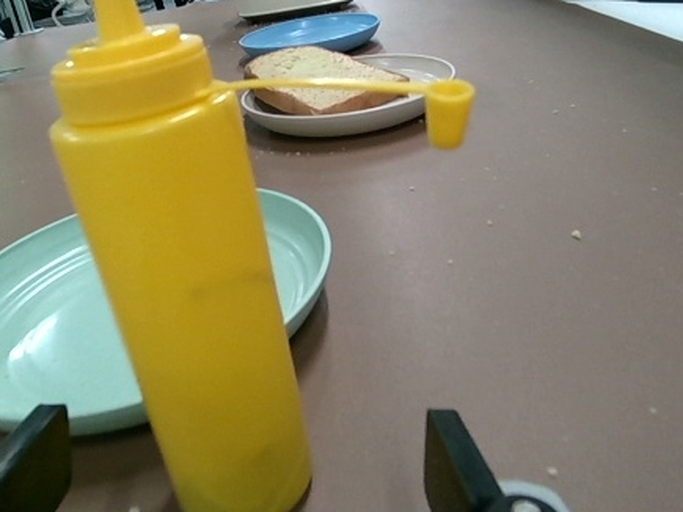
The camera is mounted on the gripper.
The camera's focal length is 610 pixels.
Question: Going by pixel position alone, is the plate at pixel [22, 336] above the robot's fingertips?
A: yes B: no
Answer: A

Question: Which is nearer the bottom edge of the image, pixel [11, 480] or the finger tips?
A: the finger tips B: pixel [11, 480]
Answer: B

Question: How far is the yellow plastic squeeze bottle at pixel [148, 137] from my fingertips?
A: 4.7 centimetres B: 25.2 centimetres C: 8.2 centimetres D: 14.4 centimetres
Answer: C

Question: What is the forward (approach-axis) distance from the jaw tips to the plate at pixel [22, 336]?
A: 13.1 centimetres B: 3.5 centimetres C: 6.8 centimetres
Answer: A

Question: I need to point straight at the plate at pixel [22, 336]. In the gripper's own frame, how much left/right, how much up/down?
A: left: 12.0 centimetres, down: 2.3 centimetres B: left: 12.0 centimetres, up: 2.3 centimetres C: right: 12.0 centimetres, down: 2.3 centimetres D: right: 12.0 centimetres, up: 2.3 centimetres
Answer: A

